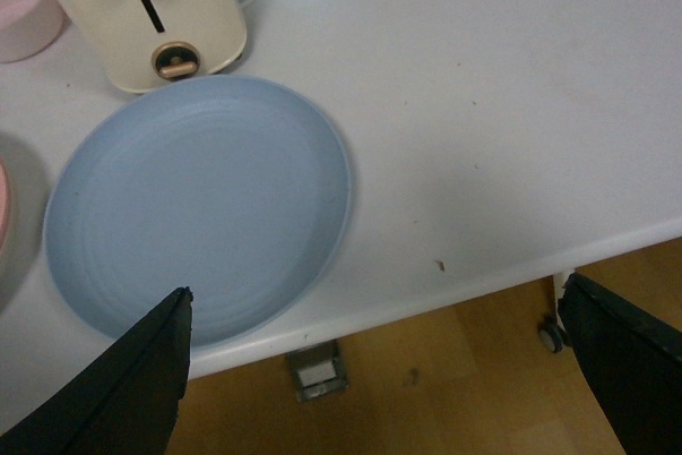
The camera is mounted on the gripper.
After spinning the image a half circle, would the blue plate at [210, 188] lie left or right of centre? right
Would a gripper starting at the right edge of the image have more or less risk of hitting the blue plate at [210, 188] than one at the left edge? less
